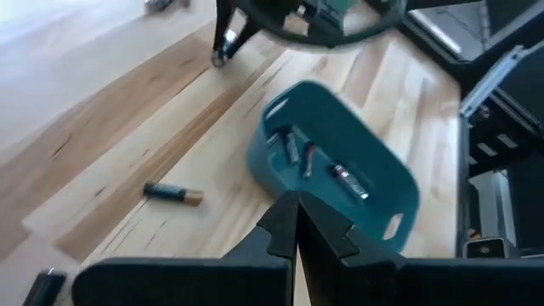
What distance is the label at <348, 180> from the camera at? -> 28.9cm
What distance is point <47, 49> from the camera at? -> 22.4cm
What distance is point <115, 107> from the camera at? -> 22.8cm
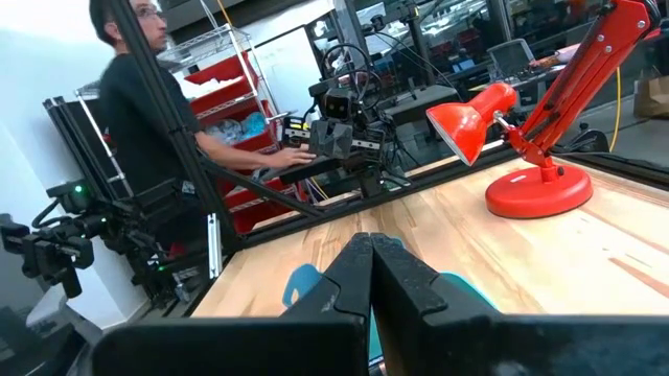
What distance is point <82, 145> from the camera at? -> 234.1cm
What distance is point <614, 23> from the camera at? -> 33.2cm
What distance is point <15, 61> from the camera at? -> 213.5cm
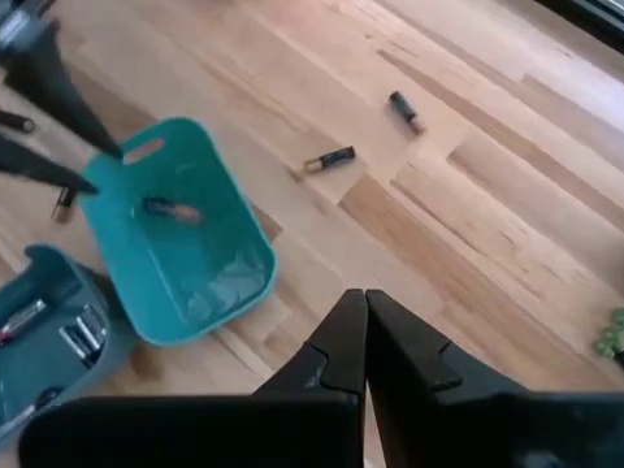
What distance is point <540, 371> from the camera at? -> 30.9cm
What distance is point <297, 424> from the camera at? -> 3.4cm
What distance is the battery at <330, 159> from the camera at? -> 35.9cm
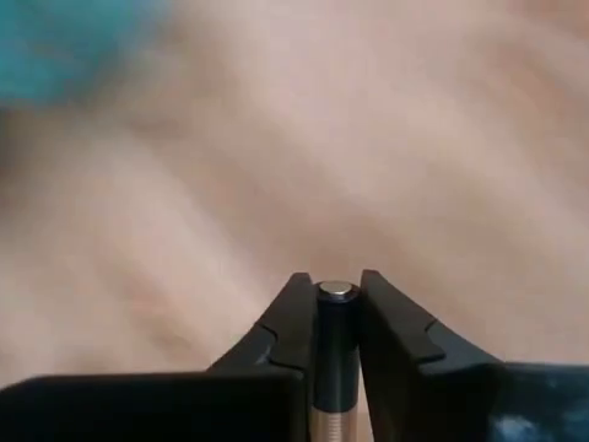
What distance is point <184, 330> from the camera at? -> 17.5cm
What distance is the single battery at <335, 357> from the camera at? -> 9.0cm
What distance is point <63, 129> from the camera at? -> 18.8cm
